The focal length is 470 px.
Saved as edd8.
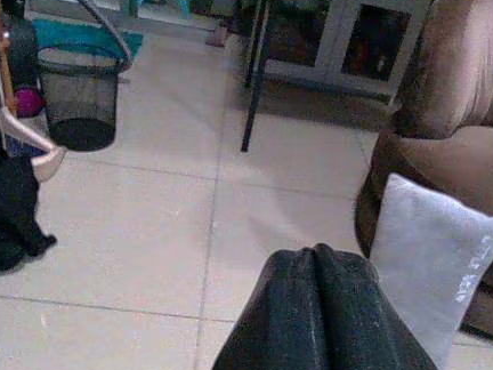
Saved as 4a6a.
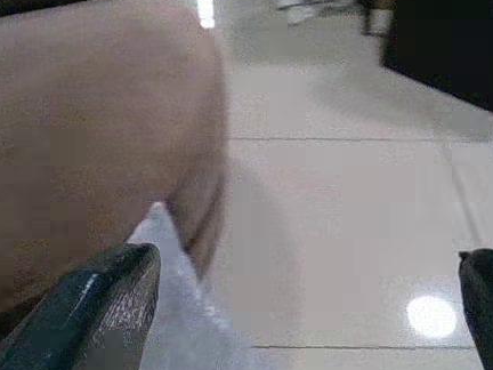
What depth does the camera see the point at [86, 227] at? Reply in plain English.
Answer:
The z-distance from the camera to the point at [86, 227] is 50.8cm.
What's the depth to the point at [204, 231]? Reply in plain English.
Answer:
The camera sees the point at [204, 231] at a depth of 78.6cm.
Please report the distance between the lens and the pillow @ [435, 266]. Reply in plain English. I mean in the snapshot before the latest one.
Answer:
Seen from the camera, the pillow @ [435, 266] lies at a depth of 87.2cm.
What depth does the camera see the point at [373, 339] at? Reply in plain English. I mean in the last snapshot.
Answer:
The point at [373, 339] sits 78.1cm from the camera.
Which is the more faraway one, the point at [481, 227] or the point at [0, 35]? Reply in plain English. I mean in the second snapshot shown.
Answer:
Seen from the camera, of the point at [481, 227] and the point at [0, 35] the further one is the point at [481, 227].
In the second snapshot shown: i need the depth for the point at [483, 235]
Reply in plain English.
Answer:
From where the picture was taken, the point at [483, 235] is about 92.3cm away.
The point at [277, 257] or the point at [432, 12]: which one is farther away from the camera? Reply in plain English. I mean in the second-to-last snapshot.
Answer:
Checking the point at [277, 257] against the point at [432, 12], the farther from the camera turns out to be the point at [432, 12].
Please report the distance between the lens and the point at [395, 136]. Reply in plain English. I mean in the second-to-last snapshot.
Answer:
The point at [395, 136] is at a depth of 112.9cm.
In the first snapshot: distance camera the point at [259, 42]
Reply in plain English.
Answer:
The point at [259, 42] is at a depth of 200.1cm.
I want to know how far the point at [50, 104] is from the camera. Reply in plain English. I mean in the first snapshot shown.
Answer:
The point at [50, 104] sits 139.7cm from the camera.
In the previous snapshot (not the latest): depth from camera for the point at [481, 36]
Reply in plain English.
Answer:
As far as I can tell, the point at [481, 36] is 108.1cm from the camera.
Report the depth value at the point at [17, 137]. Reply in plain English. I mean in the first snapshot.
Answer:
The camera sees the point at [17, 137] at a depth of 125.7cm.
